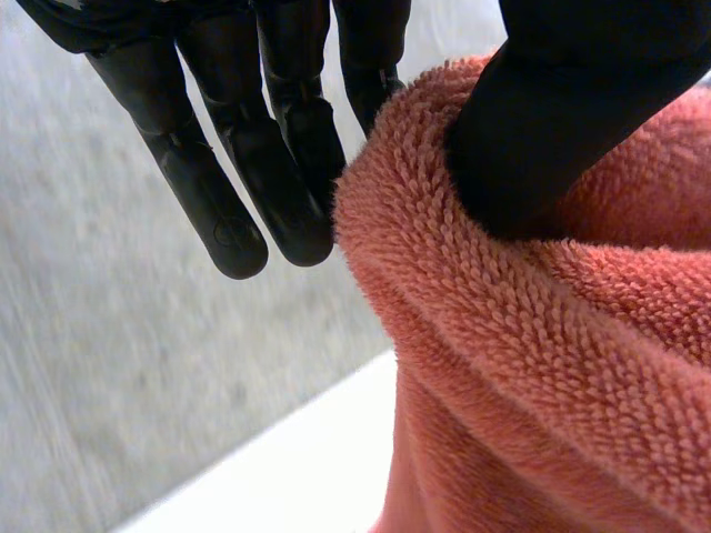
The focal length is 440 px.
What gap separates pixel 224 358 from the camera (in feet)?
2.079

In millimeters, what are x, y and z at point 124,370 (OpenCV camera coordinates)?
(-290, 125, 542)

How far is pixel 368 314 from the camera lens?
0.846 metres

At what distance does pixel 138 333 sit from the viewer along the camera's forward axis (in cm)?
56.2

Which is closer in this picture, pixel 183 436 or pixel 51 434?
pixel 51 434

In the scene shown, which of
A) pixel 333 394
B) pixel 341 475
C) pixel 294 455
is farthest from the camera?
pixel 333 394

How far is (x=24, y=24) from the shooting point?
1.799ft

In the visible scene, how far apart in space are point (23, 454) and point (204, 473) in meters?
0.205

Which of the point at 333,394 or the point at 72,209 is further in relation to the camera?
the point at 333,394

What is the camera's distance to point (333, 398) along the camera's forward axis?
27.27 inches

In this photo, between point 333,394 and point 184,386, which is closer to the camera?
point 184,386

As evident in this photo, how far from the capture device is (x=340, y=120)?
2.978ft

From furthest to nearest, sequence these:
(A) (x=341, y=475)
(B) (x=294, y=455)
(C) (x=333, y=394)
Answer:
(C) (x=333, y=394)
(B) (x=294, y=455)
(A) (x=341, y=475)

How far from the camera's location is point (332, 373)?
0.759m

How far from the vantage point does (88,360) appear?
1.700 ft

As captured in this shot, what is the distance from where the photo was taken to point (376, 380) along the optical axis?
0.701m

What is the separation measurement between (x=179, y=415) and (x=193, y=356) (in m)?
0.079

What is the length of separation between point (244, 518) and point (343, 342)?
39.8cm

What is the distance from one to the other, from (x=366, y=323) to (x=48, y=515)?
53.5 centimetres

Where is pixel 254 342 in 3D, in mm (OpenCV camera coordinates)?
(-156, 111, 670)

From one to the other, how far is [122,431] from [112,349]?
0.101 m

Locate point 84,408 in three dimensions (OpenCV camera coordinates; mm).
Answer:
(-318, 161, 506)

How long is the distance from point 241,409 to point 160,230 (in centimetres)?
28.1
